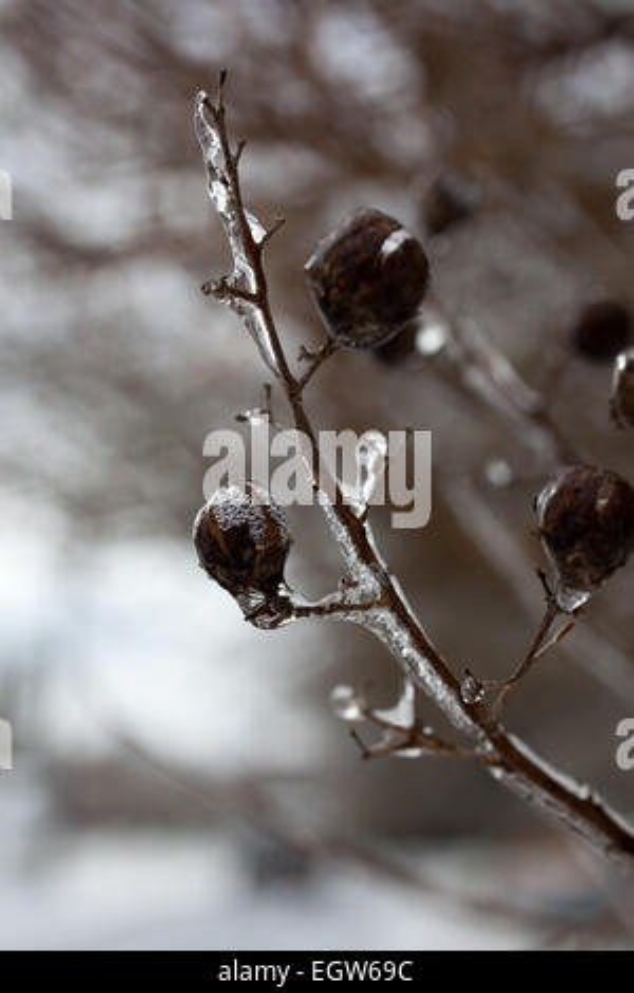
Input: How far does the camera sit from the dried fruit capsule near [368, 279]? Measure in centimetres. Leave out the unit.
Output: 12.5
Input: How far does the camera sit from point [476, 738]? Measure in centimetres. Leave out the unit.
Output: 13.0
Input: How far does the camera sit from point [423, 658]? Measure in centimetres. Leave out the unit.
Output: 12.4
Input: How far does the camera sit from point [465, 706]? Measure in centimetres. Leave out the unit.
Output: 12.6
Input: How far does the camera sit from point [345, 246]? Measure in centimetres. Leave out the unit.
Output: 12.5
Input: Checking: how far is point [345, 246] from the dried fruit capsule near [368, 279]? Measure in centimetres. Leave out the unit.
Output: 0.3
